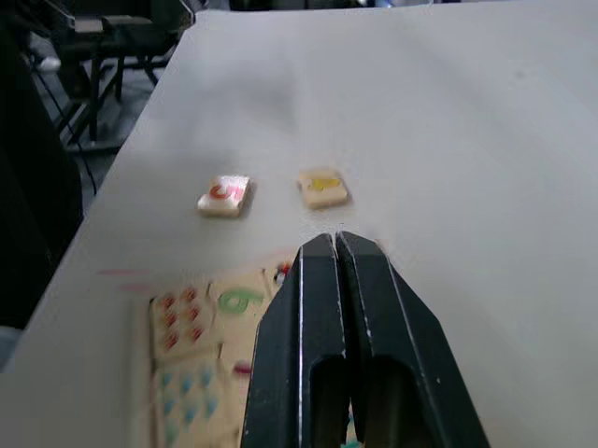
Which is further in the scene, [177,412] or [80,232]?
[80,232]

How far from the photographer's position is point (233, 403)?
0.447 feet

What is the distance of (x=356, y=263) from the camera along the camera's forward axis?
7.4cm

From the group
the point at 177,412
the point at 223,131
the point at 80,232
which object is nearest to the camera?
the point at 177,412

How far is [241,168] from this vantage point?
0.829 feet

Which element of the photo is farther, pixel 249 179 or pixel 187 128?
pixel 187 128

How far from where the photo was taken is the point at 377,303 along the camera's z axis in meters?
0.065

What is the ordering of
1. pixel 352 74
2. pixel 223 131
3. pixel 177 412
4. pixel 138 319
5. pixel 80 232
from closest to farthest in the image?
pixel 177 412 < pixel 138 319 < pixel 80 232 < pixel 223 131 < pixel 352 74

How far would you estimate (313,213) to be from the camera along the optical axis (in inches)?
8.56

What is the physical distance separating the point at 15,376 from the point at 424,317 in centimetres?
17.0

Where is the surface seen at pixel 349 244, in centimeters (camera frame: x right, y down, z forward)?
(1.2, 0.5, 8.2)

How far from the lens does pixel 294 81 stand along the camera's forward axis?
0.355m

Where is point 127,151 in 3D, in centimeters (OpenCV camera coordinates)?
(-12.5, -5.4, 27.5)

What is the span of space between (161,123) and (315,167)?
0.468 feet

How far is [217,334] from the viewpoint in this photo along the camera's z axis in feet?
0.517

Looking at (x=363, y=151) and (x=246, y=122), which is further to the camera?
(x=246, y=122)

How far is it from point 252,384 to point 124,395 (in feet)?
0.368

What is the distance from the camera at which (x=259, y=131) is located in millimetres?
290

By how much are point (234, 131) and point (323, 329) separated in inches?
9.94

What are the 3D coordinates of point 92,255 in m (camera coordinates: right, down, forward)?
(-0.111, 0.017, 0.201)

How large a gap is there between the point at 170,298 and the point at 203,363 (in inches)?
1.56

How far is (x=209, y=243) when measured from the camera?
7.99 inches

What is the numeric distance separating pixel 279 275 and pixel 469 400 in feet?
0.420
